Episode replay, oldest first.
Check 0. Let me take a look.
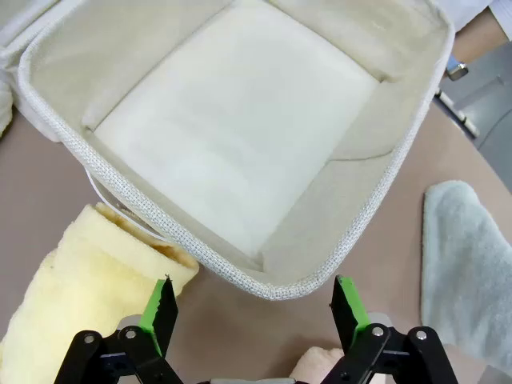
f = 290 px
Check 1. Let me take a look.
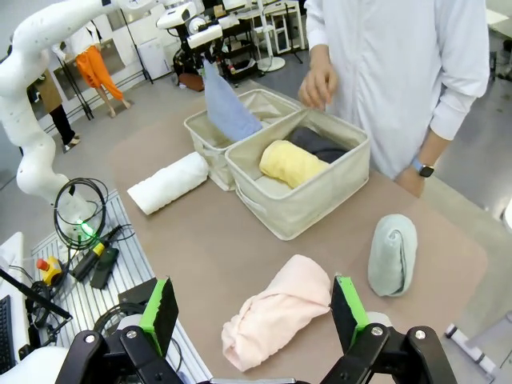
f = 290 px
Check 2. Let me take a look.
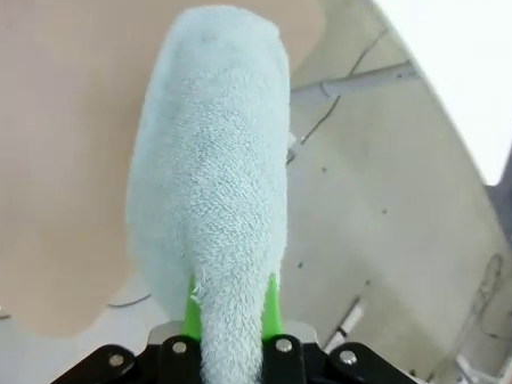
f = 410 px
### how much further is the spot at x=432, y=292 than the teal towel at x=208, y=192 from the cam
212.0 cm

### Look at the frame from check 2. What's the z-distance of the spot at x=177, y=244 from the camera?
14.2 cm

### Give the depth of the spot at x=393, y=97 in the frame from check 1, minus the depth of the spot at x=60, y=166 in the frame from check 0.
35.6 cm

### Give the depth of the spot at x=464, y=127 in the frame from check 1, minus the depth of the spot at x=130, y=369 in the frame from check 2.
196.0 cm

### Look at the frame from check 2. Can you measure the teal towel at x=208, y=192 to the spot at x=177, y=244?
2.1 cm

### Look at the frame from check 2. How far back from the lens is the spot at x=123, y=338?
132.3 cm

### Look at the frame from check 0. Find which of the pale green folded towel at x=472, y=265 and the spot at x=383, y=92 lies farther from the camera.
the spot at x=383, y=92

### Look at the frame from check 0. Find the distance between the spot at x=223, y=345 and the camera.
23.2 cm

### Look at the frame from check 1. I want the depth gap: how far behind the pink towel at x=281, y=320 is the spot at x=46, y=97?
200.0 cm

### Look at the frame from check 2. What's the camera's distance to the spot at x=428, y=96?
209.8 cm

